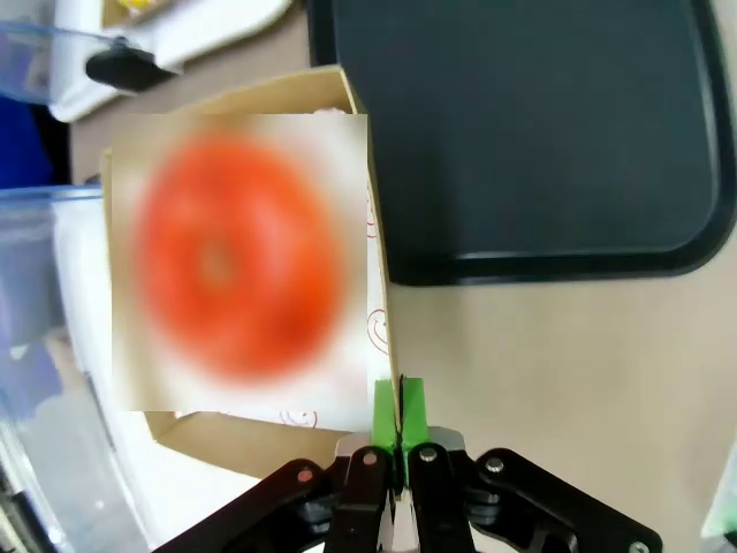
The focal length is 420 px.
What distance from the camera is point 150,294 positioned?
0.150m

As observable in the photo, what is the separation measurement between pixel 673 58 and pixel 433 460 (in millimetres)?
270

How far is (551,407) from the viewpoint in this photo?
253mm

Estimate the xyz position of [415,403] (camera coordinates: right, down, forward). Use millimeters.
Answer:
(15, 38, 128)

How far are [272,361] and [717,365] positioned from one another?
28.3cm

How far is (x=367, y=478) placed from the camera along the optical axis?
0.094 meters

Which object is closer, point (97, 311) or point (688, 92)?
point (688, 92)

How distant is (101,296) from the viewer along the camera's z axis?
0.360 metres

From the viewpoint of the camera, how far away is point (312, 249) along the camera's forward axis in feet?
0.432

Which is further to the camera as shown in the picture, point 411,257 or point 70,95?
point 70,95

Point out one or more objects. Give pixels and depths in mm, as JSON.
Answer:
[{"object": "blurred red donut", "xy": [236, 255], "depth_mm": 137}]

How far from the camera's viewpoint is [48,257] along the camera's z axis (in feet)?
1.110

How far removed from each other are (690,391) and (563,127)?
0.197 m

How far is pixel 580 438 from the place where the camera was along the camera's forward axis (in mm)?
249

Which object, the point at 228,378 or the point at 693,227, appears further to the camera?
the point at 693,227

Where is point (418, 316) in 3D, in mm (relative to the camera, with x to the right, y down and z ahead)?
(32, 22, 268)

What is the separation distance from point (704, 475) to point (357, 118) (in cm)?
34.6

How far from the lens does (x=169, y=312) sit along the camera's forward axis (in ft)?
0.487
